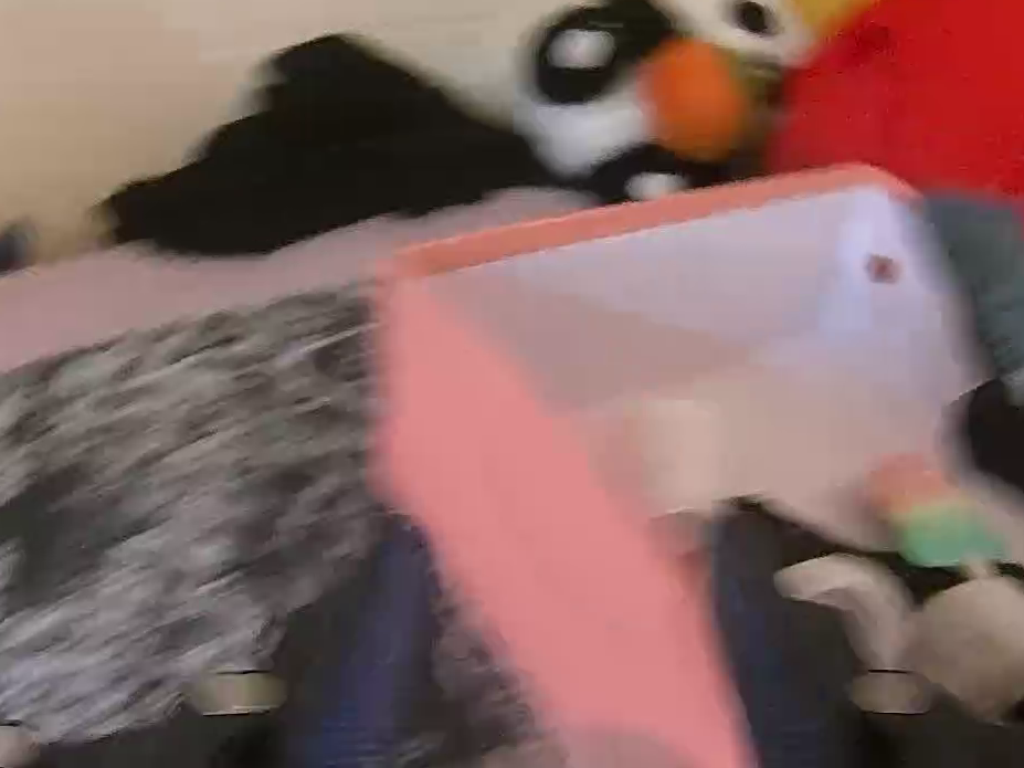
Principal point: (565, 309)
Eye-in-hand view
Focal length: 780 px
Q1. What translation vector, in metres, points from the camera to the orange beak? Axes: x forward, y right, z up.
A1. (0.615, 0.103, 0.176)

